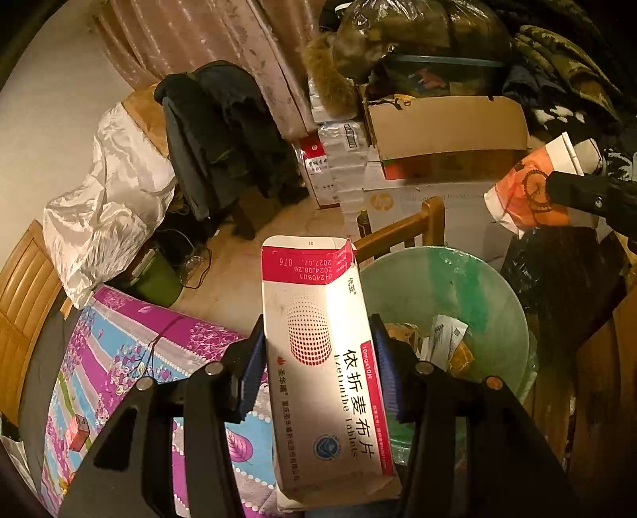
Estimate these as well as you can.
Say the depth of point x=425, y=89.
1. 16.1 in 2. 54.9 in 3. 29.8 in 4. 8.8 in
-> 1
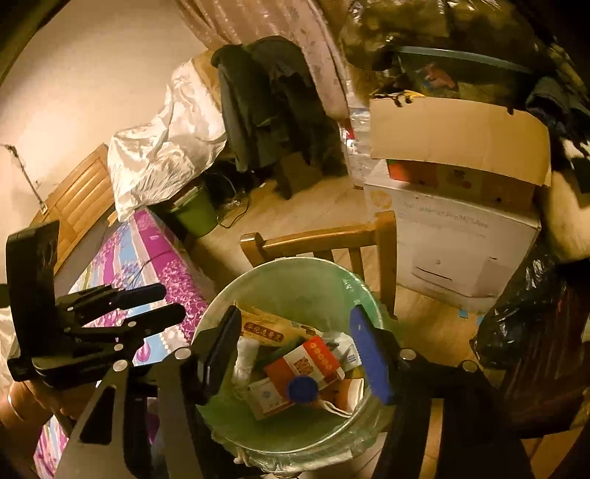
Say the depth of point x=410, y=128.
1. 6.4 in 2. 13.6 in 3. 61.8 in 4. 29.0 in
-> 2
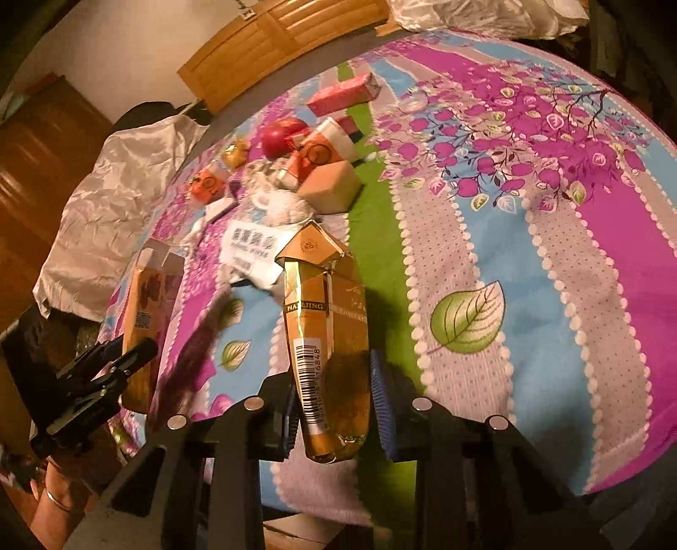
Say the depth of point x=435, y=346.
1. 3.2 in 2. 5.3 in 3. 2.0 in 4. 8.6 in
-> 2
